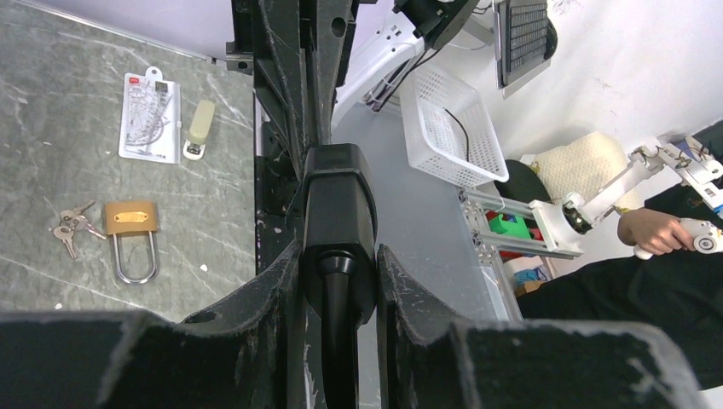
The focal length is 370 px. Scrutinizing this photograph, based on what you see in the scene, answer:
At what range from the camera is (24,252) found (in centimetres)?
41.6

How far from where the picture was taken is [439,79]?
101.1 centimetres

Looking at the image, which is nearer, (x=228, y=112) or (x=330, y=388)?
(x=330, y=388)

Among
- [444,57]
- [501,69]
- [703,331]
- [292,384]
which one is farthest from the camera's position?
[444,57]

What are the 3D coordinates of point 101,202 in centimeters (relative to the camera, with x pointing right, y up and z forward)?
(-34.6, 0.6, 48.5)

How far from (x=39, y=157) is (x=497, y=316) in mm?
820

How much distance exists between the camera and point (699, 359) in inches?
28.89

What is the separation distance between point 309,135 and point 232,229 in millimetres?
409

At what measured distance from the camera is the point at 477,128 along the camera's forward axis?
1015mm

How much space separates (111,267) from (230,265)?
0.478ft

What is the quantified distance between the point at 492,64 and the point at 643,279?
0.702 m

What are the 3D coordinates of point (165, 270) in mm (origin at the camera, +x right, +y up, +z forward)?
(-258, -84, 484)

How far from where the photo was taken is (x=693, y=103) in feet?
5.574

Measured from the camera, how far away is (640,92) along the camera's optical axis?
1.519 m

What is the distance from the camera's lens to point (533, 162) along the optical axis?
1.653 metres

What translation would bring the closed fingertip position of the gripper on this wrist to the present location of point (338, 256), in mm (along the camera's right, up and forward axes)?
(0, 3, -41)

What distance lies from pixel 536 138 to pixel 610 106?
1.038 feet

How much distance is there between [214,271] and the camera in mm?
516

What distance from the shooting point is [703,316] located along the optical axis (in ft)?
2.374

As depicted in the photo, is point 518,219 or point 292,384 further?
point 518,219

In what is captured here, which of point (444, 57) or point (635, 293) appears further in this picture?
point (444, 57)

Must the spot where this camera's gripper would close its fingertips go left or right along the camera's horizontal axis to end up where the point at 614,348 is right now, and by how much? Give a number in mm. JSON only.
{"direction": "right", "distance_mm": 29}

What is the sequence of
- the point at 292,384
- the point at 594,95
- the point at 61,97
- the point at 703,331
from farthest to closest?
the point at 594,95 → the point at 703,331 → the point at 61,97 → the point at 292,384

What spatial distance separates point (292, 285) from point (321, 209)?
0.028 meters

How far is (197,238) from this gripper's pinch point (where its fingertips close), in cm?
44.3

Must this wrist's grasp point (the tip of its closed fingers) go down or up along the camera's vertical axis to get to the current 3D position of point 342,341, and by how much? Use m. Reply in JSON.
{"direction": "down", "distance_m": 0.019}

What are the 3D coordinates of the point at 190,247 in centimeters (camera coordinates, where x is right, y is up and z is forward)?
(-23.9, -5.7, 51.6)
